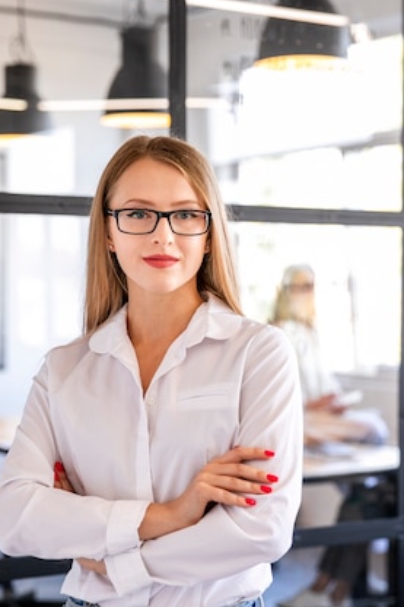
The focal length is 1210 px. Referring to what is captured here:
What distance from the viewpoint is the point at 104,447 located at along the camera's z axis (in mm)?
1700

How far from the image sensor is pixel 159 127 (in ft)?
18.0

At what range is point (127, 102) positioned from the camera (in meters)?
5.65

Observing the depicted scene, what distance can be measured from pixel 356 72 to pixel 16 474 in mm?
1707

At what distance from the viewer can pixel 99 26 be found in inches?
243

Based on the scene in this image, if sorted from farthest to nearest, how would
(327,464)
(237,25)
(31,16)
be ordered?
(31,16) > (327,464) > (237,25)

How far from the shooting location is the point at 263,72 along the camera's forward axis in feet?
9.71

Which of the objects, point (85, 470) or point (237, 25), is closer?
point (85, 470)

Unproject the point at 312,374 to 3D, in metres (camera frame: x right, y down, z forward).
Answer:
(0.31, 0.20, 3.32)

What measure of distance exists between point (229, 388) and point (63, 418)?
0.26m

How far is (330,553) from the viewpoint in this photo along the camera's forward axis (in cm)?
320

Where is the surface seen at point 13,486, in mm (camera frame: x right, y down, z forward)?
(-271, 264, 1728)

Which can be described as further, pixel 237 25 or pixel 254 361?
pixel 237 25

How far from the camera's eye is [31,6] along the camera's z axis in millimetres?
6372

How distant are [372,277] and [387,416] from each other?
387 mm

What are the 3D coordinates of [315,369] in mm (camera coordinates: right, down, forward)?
(313, 183, 3316)

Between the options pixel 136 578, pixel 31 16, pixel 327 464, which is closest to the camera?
pixel 136 578

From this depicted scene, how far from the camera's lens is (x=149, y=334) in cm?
180

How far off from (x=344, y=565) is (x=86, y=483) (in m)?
1.80

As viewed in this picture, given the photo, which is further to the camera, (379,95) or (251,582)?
(379,95)

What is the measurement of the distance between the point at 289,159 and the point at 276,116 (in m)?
0.11

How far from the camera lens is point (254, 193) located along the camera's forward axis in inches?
117

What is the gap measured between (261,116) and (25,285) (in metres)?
2.17
